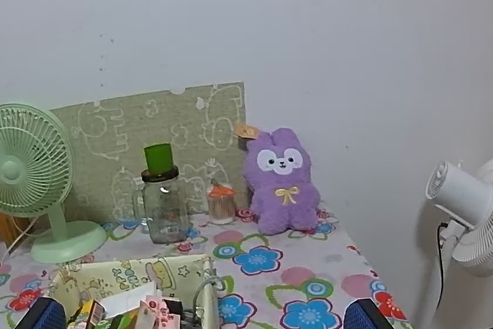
Someone wants to drag the green desk fan at (x=22, y=170) to the white floor fan at (x=483, y=211). Do they drag it right or left in the picture?
Right.
Which horizontal direction does the purple plush rabbit at (x=283, y=181) take toward the white floor fan at (x=483, y=211) in this image, right or left?
Right.
Does the green lid at (x=159, y=158) have to move left or right to be centred horizontally in the picture?
Right.
